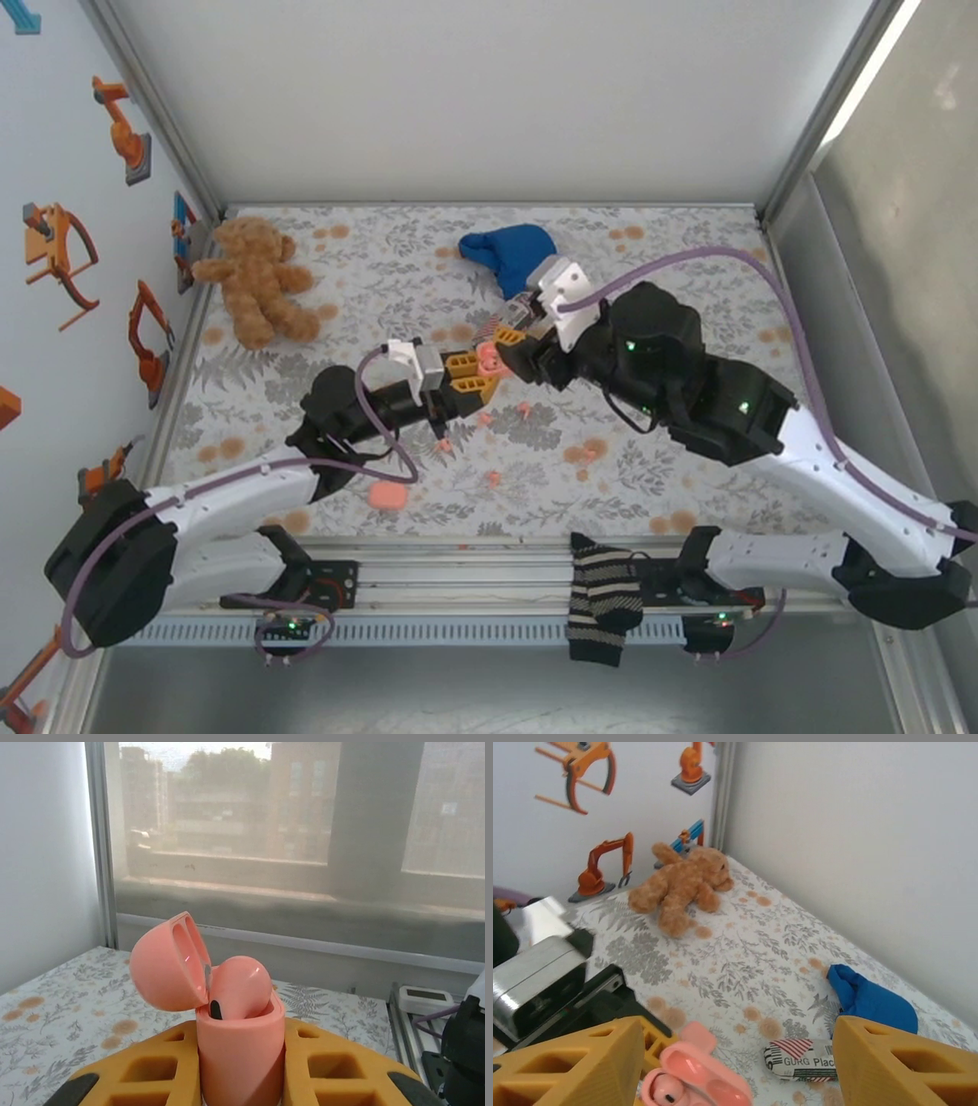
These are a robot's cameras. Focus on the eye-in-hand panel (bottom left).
- foreground pick, pixel [274, 1081] vs pixel [399, 852]: Pixel [274, 1081]
- distance camera to the salmon-pink charging case at pixel [241, 1048]: 6.7cm
- pixel [269, 878] distance from viewpoint: 76.4cm
- pixel [412, 933] distance to camera: 71.3cm
- est. distance the salmon-pink charging case at pixel [241, 1048] to pixel [274, 1081]: 1.3cm
